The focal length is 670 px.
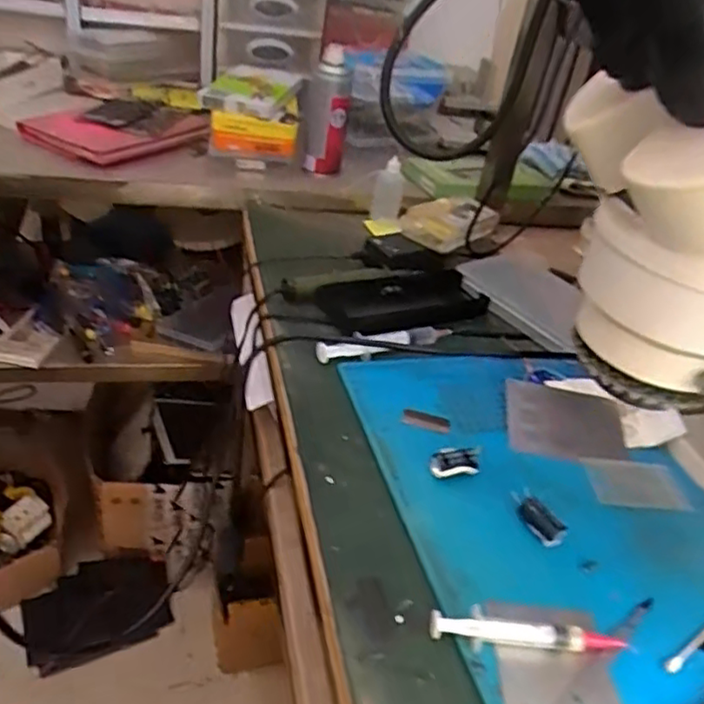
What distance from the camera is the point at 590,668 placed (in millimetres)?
381

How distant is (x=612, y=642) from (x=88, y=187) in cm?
68.9

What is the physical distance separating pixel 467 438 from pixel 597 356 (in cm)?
17.1

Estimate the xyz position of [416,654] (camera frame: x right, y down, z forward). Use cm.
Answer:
(3.7, 17.0, 37.6)

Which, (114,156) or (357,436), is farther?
(114,156)

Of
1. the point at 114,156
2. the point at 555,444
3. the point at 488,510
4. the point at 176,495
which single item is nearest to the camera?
the point at 488,510

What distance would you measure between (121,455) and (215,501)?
182mm

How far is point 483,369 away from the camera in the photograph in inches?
23.30

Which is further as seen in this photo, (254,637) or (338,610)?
(254,637)

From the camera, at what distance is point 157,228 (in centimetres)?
104.2

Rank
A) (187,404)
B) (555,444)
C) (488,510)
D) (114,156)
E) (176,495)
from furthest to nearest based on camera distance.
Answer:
(187,404) > (176,495) > (114,156) > (555,444) > (488,510)

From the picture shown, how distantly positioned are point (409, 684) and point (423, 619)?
0.130 ft

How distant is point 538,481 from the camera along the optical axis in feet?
1.642

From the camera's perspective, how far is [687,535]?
47.0 centimetres

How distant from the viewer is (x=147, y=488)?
1148 mm

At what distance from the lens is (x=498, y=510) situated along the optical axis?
468 millimetres

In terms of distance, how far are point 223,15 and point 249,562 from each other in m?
0.846

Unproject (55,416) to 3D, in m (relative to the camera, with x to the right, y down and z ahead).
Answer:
(-0.656, 0.143, 1.470)

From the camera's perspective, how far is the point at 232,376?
94.4 cm

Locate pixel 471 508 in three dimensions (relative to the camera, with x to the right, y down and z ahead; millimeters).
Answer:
(84, 111, 469)

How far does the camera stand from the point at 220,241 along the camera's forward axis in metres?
1.080

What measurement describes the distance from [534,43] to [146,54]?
21.38 inches
